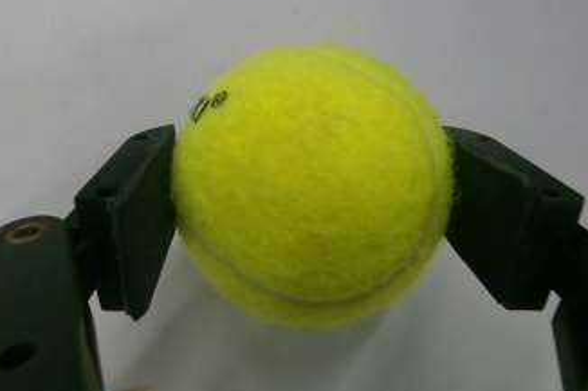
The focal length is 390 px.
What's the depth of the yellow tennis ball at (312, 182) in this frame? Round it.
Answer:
It's 8 centimetres away.
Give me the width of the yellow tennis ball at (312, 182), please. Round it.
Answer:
My estimate is 7 centimetres.
